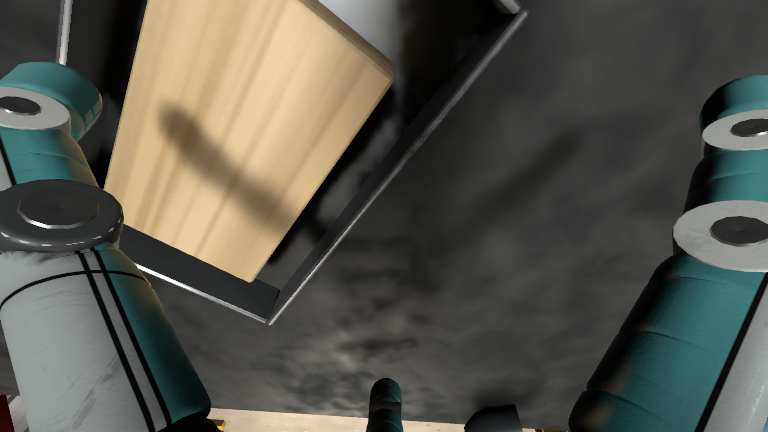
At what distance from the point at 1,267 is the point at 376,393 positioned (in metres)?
0.160

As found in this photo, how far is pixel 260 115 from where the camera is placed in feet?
0.440

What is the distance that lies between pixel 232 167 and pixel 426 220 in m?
0.123

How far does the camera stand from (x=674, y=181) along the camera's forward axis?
189 millimetres

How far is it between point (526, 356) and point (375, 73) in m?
0.295

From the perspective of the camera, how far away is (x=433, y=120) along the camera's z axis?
0.460ft

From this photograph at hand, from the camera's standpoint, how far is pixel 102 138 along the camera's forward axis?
0.604 feet

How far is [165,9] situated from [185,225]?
0.103 meters

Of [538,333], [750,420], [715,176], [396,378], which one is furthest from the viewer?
[396,378]

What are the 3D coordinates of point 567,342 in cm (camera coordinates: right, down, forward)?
(16.8, 11.5, 28.3)

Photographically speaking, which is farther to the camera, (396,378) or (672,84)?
(396,378)

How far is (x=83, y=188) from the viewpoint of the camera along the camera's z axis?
62 millimetres

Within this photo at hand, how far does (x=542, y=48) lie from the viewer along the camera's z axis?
0.152 meters

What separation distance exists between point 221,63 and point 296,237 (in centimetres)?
12.4

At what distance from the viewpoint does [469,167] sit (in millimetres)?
189

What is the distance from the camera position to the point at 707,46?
0.149m

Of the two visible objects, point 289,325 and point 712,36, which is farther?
point 289,325

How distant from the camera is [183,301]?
0.892 ft

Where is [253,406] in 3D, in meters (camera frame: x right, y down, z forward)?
(-0.160, 0.233, 0.378)

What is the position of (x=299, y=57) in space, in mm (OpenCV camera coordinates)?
(-33, -62, 121)

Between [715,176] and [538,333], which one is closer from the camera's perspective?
[715,176]

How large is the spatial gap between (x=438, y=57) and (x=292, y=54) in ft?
0.236

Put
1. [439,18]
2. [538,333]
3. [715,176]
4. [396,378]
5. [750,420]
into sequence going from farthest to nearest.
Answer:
[396,378]
[538,333]
[439,18]
[715,176]
[750,420]
